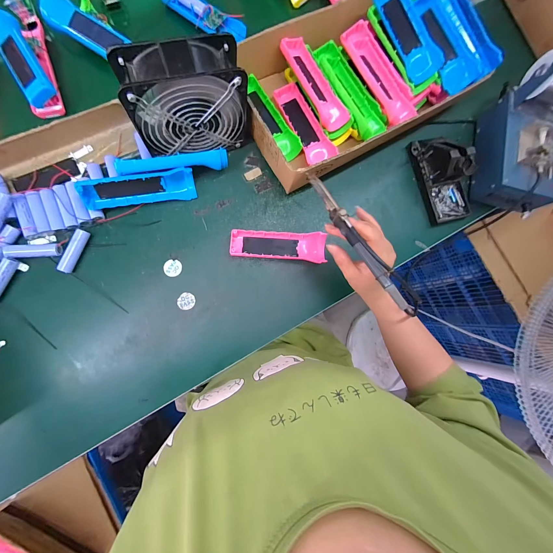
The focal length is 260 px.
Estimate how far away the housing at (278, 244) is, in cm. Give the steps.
Endpoints: (229, 245), (325, 247)
Real size ≈ 15.7 cm
Size in the image = √((325 - 229)² + (247 - 245)²) = 96 px
Distance = focal length × real size / size in the image = 260 × 15.7 / 96 = 42.5 cm
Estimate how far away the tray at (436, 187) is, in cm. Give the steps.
Endpoints: (436, 138), (436, 225)
Real size ≈ 15.3 cm
Size in the image = 225 - 138 = 87 px
Distance = focal length × real size / size in the image = 260 × 15.3 / 87 = 45.7 cm
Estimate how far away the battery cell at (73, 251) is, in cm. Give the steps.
Endpoints: (83, 230), (62, 272)
Real size ≈ 7.1 cm
Size in the image = √((83 - 62)² + (272 - 230)²) = 47 px
Distance = focal length × real size / size in the image = 260 × 7.1 / 47 = 39.3 cm
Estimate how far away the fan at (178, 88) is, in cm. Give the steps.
Endpoints: (118, 94), (246, 94)
Real size ≈ 17.9 cm
Size in the image = 246 - 118 = 128 px
Distance = focal length × real size / size in the image = 260 × 17.9 / 128 = 36.4 cm
